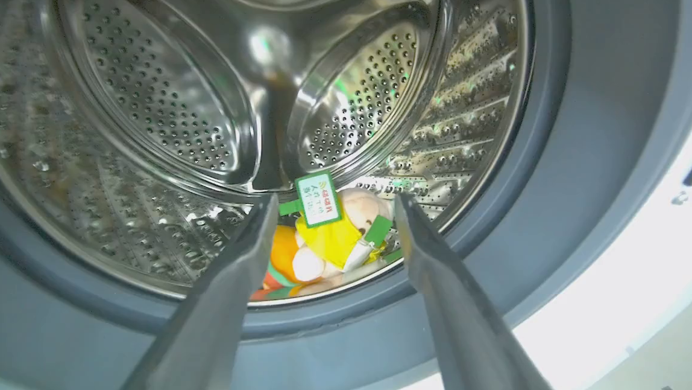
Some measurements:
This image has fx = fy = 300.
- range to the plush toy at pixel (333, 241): 0.307 meters.
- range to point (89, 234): 0.187 meters.
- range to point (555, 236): 0.184 meters.
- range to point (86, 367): 0.142 meters.
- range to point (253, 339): 0.240 meters.
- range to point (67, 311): 0.147 meters.
